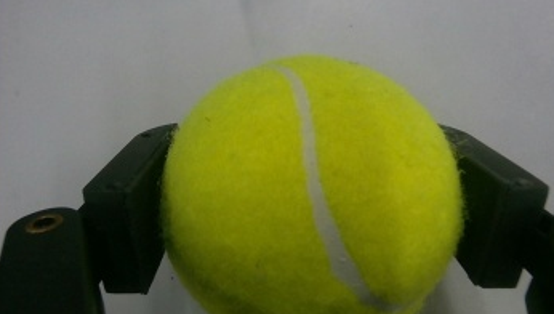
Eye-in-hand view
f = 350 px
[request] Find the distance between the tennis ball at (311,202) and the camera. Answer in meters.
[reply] 0.06 m, roughly.
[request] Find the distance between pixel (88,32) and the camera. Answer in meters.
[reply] 0.15 m, roughly.
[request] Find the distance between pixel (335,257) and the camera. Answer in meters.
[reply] 0.06 m, roughly.
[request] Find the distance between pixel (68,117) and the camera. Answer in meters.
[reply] 0.14 m, roughly.
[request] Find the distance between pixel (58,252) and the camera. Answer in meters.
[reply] 0.06 m, roughly.
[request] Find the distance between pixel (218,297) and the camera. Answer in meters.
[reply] 0.07 m, roughly.
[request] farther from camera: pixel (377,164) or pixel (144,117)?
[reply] Pixel (144,117).
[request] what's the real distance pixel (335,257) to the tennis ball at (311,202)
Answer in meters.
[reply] It comes to 0.01 m.
